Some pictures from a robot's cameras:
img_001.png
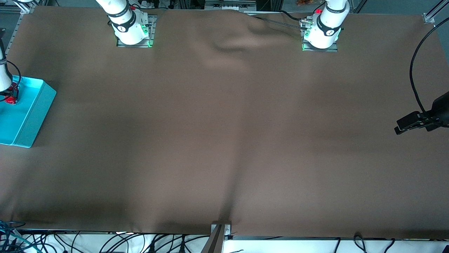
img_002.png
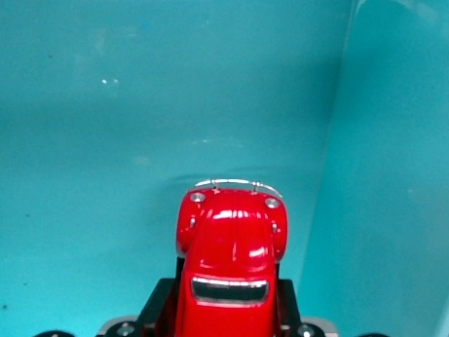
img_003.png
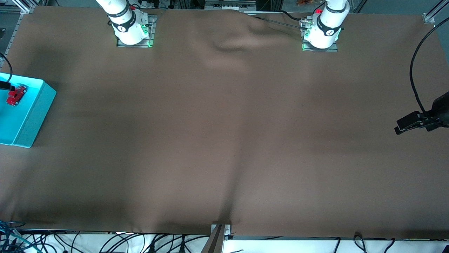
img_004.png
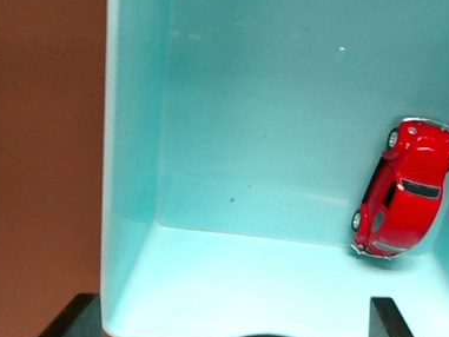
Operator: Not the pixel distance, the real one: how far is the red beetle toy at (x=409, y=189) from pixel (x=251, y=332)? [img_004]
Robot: ~135 mm
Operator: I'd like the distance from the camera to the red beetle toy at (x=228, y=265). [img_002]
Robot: ~135 mm
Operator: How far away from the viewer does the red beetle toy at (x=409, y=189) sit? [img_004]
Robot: ~289 mm
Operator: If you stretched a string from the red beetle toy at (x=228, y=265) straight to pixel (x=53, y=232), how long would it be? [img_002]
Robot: ~111 mm
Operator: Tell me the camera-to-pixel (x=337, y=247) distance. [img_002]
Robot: ~200 mm
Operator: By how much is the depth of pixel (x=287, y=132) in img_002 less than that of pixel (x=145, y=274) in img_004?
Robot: 107 mm
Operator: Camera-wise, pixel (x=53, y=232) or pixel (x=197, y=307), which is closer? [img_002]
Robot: pixel (x=197, y=307)
